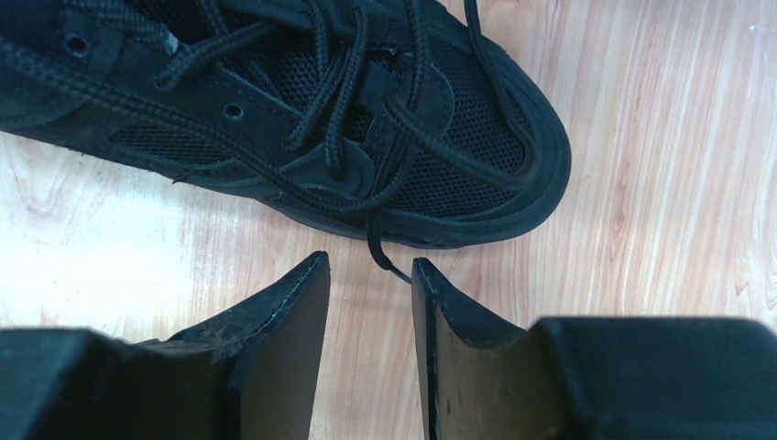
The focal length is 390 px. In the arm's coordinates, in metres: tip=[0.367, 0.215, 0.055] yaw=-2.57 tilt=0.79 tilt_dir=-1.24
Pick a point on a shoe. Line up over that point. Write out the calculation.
Shoe: at (344, 110)
Going straight down, the gripper lands at: (353, 246)
Error right in the picture ≈ -0.014 m
Error up in the picture ≈ 0.051 m
Picture right, in the arm's axes = (cos(yaw), sin(yaw)) = (cos(-2.57), sin(-2.57)) = (-0.841, -0.541)
Picture up, in the arm's axes = (-sin(yaw), cos(yaw)) = (0.541, -0.841)
Move = error right × picture right + error up × picture up = -0.014 × (-0.841, -0.541) + 0.051 × (0.541, -0.841) = (0.039, -0.035) m
New position = tip + move = (0.367, 0.215) + (0.039, -0.035) = (0.406, 0.180) m
Distance to move = √(0.039² + (-0.035)²) = 0.052 m
Lined up already (within 0.02 m)? 0.052 ≥ 0.02, so no
